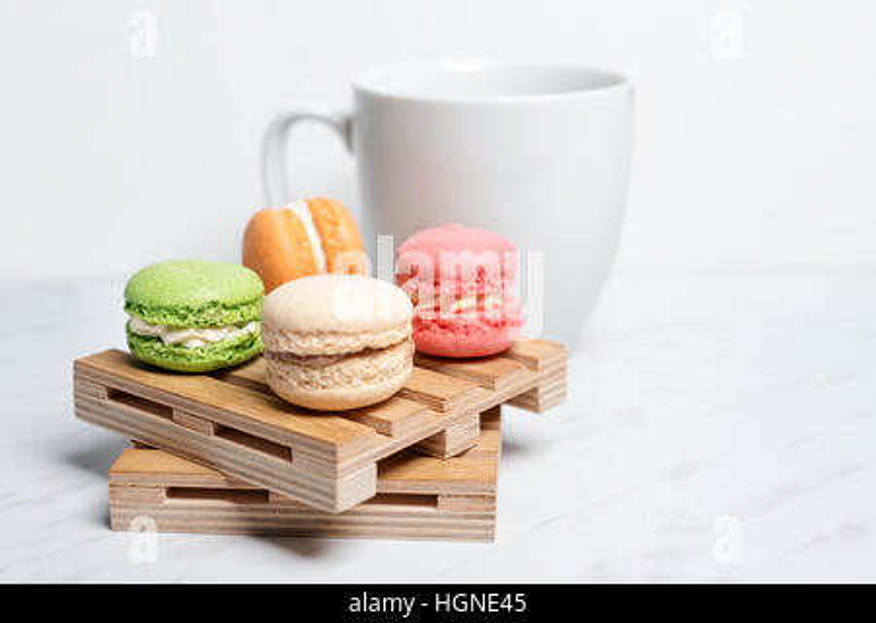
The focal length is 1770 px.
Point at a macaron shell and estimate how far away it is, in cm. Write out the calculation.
Position in the image: (193, 355)
Edge pixels: (131, 353), (257, 353)
Apparent size = 257 - 131 = 126 px
Physical size ~ 3.8 cm
Depth = focal length * physical size / apparent size = 1770 * 3.8 / 126 = 53.4 cm
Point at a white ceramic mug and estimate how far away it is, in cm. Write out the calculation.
Position in the image: (493, 168)
Edge pixels: (279, 117), (621, 211)
Apparent size = sqrt((621 - 279)**2 + (211 - 117)**2) = 355 px
Physical size ~ 12.4 cm
Depth = focal length * physical size / apparent size = 1770 * 12.4 / 355 = 61.8 cm
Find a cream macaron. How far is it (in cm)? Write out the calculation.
Position in the image: (337, 341)
Edge pixels: (265, 343), (409, 337)
Apparent size = sqrt((409 - 265)**2 + (343 - 337)**2) = 144 px
Physical size ~ 4.0 cm
Depth = focal length * physical size / apparent size = 1770 * 4.0 / 144 = 49.2 cm
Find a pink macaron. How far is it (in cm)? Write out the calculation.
Position in the image: (460, 291)
Edge pixels: (435, 228), (487, 355)
Apparent size = sqrt((487 - 435)**2 + (355 - 228)**2) = 137 px
Physical size ~ 4.2 cm
Depth = focal length * physical size / apparent size = 1770 * 4.2 / 137 = 54.3 cm
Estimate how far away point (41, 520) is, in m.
0.516
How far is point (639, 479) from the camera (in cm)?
54.3
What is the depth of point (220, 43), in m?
0.745
